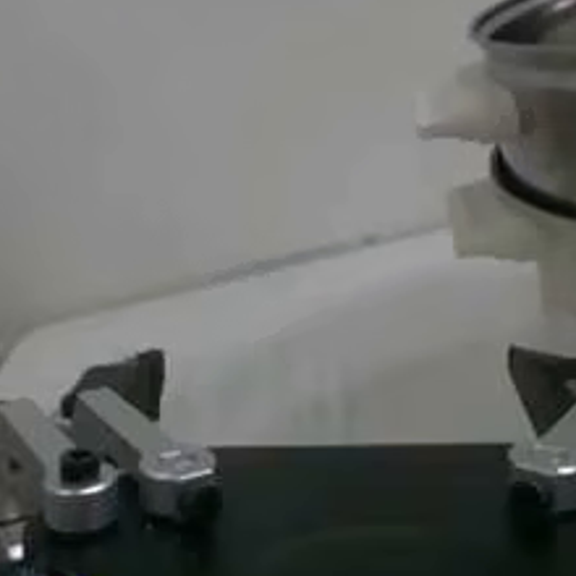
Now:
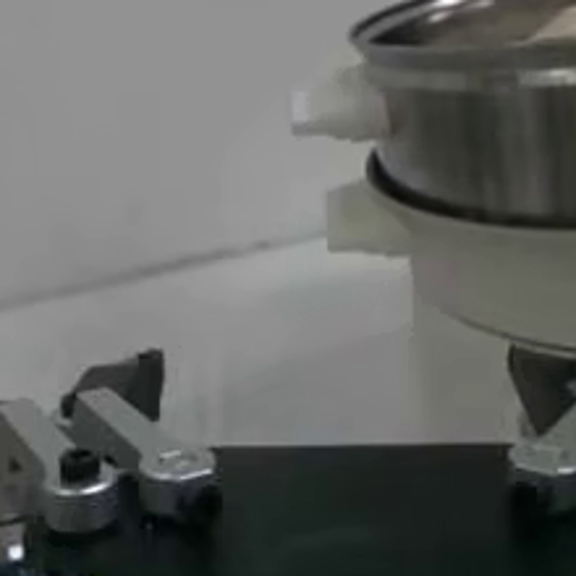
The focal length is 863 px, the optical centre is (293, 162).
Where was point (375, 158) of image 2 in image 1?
[500, 157]
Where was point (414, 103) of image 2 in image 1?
[544, 103]
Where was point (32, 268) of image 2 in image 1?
[143, 266]
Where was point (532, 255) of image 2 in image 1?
out of view
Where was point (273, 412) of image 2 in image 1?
[392, 414]
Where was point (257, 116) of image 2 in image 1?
[361, 109]
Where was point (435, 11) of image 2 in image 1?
out of view
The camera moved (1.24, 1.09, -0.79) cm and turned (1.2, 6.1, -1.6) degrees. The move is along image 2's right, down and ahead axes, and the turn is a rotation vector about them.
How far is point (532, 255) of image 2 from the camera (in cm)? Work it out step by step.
In image 1: out of view, so can't triangulate
Estimated depth: about 33.2 cm
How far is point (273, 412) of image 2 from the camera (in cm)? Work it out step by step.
In image 1: (392, 414)
Lens distortion: small
Without the rotation = (392, 414) rotated by (-1.2, -6.1, 1.6) degrees = (293, 434)
Parallax in y = 434 - 412 = 22 px
Pixels from centre = 434 - 162 = 272 px
Depth = (focal length * move down - pixels from centre * move ahead) / parallax = (863 * 1.09 - 272 * (-0.79)) / 22 = (940.67 - (-214.88)) / 22 = 1155.55 / 22 = 52.5 cm
